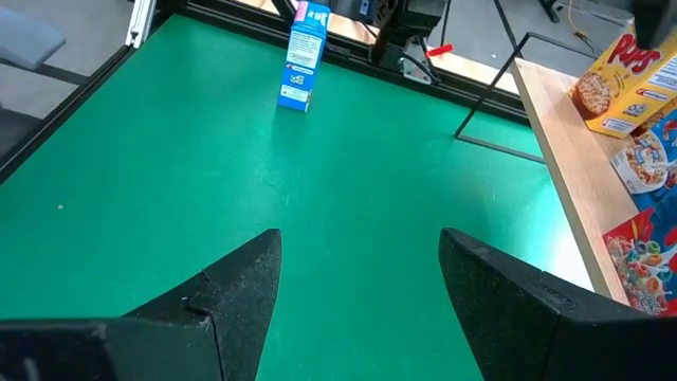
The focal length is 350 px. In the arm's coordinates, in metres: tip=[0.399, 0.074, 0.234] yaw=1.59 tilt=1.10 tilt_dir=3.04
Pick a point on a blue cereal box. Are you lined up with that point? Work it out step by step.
Blue cereal box: pixel (645, 162)
Going straight down, the gripper lands: below the image
Error right in the image ≈ 0.299 m
Error up in the image ≈ 0.170 m
Image right, in the arm's axes = (cos(yaw), sin(yaw)) = (cos(1.59), sin(1.59)) = (-0.019, 1.000)
Image up, in the arm's axes = (-sin(yaw), cos(yaw)) = (-1.000, -0.019)
Move = error right × image right + error up × image up = 0.299 × (-0.019, 1.000) + 0.170 × (-1.000, -0.019) = (-0.176, 0.296) m
Target = tip + move = (0.399, 0.074) + (-0.176, 0.296) = (0.223, 0.370) m
Distance to move = √((-0.176)² + 0.296²) = 0.344 m
Lined up (within 0.02 m)? 0.344 ≥ 0.02, so no
